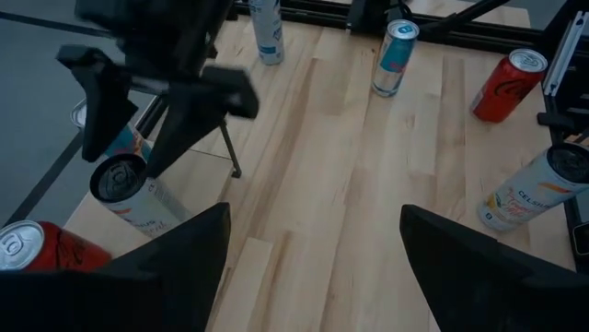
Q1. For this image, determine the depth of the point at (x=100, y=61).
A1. About 257mm.

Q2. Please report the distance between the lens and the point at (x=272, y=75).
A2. About 639mm.

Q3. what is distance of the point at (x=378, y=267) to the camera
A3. About 433mm.

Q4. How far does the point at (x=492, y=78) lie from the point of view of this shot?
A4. About 512mm.

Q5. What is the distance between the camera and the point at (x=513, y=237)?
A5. About 450mm.

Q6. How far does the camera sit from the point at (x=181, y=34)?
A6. About 249mm.

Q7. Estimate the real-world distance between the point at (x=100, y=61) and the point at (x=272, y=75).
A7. About 415mm.

